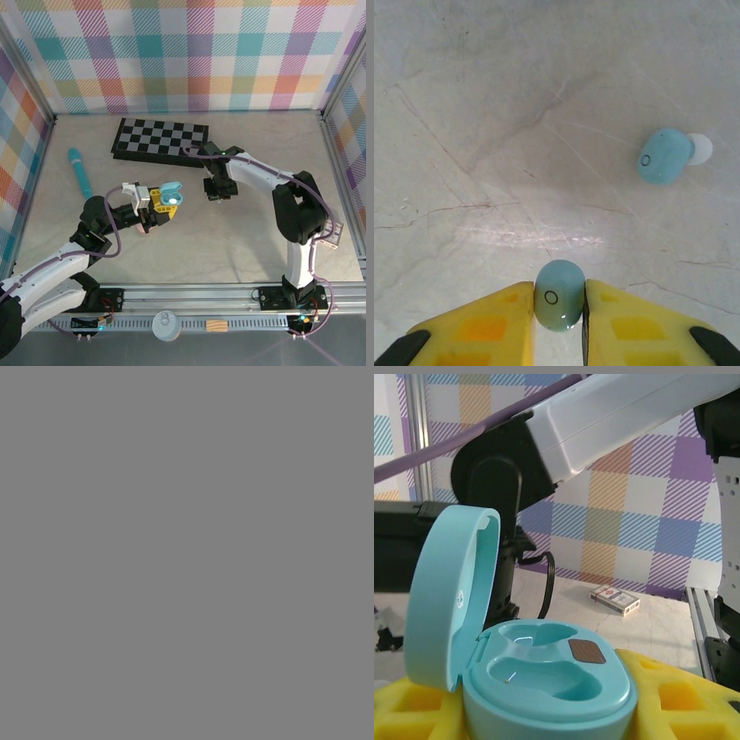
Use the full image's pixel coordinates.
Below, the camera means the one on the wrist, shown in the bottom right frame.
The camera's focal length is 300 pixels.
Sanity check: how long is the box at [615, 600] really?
It's about 9.3 cm long.
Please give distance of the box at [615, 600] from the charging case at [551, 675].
Roughly 56.4 cm in a straight line.
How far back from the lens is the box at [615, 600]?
It's about 61.5 cm away.
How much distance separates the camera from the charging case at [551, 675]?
I'd estimate 7.2 cm.
